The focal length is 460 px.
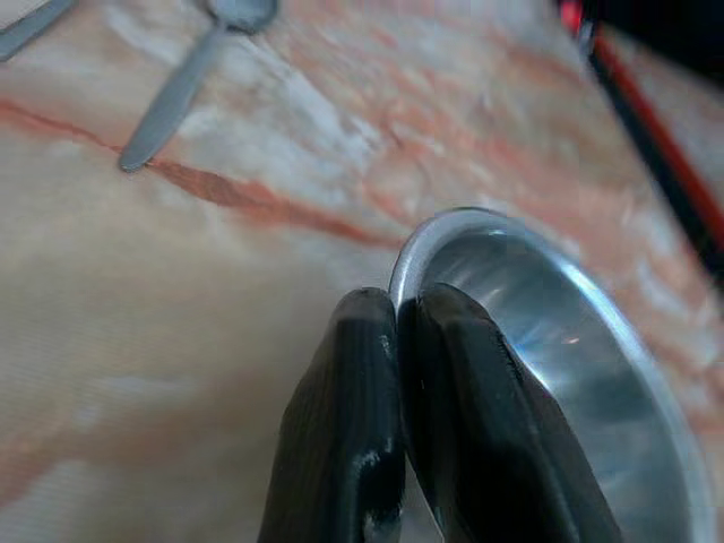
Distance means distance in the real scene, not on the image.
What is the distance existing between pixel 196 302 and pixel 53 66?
118 mm

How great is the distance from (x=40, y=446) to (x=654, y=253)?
1.093 feet

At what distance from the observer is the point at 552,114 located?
386 millimetres

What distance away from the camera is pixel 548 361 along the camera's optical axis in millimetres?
169

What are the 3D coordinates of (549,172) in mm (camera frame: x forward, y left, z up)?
(311, -122, 68)

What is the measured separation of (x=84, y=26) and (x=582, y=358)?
0.25 m

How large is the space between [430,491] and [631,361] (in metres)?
0.12

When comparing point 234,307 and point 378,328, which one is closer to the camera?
point 378,328

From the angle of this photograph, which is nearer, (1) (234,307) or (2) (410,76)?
(1) (234,307)

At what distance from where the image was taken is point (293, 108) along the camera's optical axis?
0.23 metres

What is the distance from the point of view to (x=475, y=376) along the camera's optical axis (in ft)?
0.21

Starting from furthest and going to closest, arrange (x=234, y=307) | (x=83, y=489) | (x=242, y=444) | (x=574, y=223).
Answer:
(x=574, y=223) → (x=234, y=307) → (x=242, y=444) → (x=83, y=489)

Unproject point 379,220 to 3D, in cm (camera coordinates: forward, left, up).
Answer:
(20.2, -0.5, 2.3)

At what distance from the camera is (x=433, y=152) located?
0.26m

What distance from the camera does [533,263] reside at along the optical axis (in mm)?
159

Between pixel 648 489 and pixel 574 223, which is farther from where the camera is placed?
pixel 574 223

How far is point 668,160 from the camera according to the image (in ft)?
1.68

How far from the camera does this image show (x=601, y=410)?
6.27 inches

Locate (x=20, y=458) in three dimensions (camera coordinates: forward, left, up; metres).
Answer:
(0.099, 0.076, -0.040)

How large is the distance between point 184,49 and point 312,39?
0.09 metres

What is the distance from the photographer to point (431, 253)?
0.13 meters

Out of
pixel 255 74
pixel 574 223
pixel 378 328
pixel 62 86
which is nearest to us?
pixel 378 328

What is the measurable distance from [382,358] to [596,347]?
0.12m
